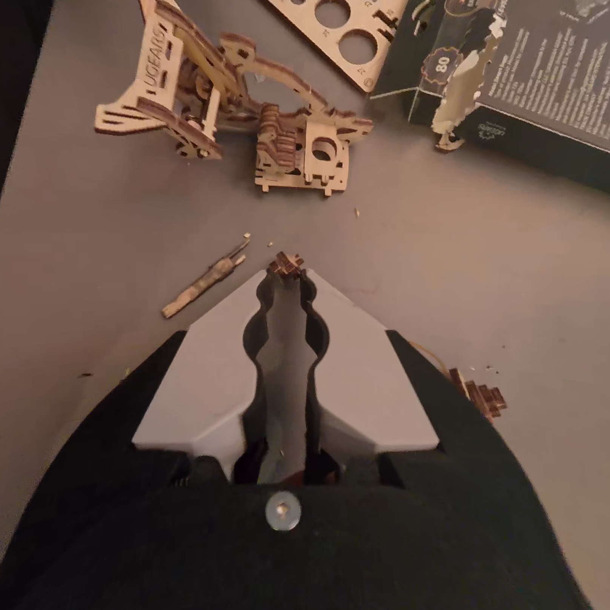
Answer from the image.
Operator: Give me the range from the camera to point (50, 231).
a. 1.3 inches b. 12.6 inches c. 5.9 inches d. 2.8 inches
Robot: c
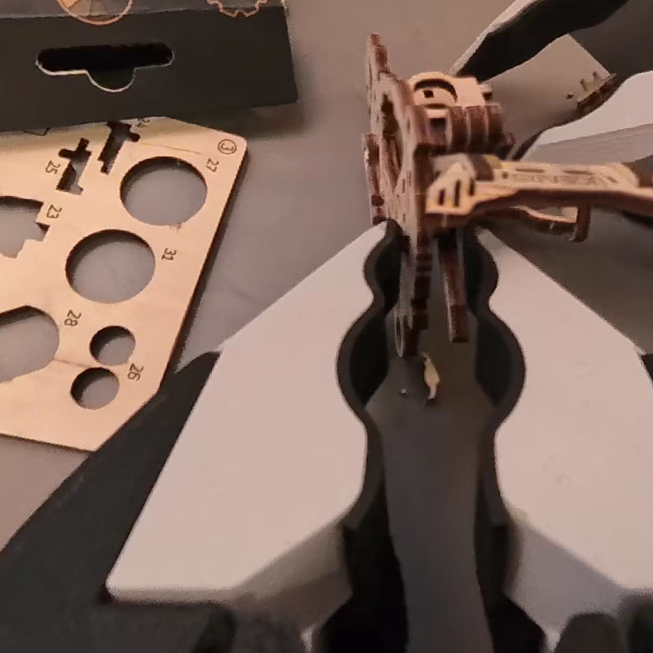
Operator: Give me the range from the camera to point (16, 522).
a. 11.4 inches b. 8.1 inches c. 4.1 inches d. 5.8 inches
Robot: d
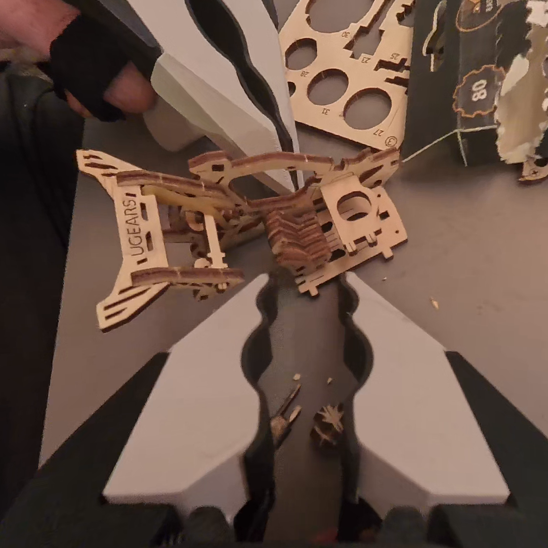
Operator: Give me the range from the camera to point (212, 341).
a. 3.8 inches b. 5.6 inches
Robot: a
